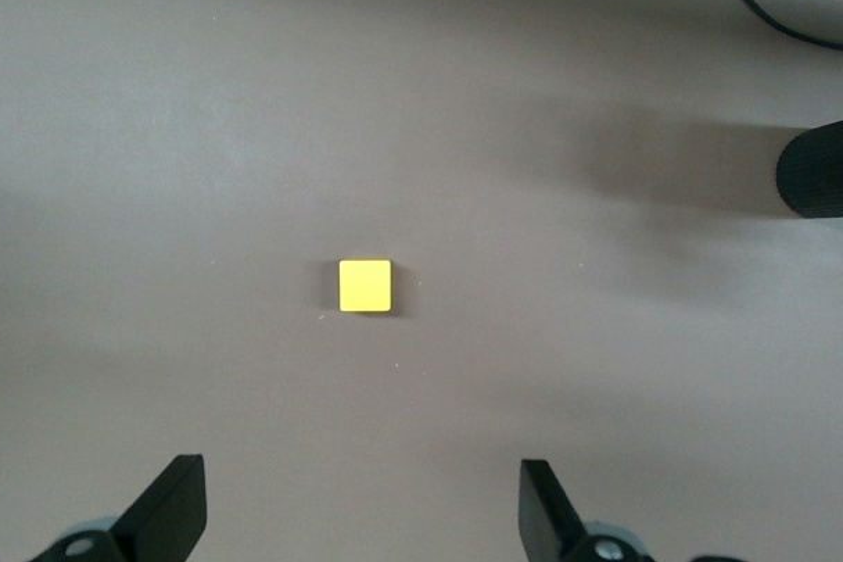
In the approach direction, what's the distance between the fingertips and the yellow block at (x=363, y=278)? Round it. 14 in
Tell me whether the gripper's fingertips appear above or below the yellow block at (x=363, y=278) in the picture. below
